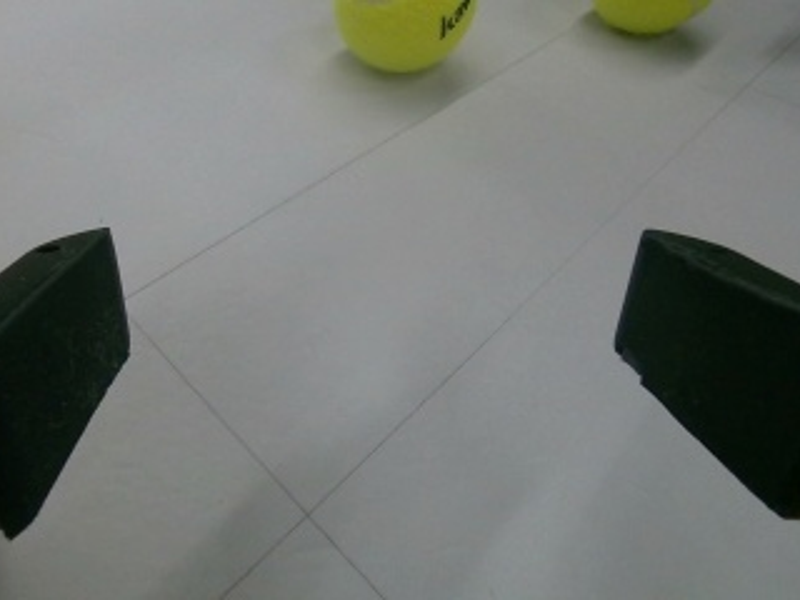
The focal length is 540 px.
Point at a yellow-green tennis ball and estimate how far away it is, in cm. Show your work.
Location: (401, 33)
Endpoints: (343, 36), (461, 36)
Span in the image = 461 - 343 = 118 px
Actual span ≈ 5.3 cm
Depth = focal length · actual span / span in the image = 540 · 5.3 / 118 = 24.3 cm
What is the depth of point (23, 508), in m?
0.07
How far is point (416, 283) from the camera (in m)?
0.19
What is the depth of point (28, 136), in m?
0.23
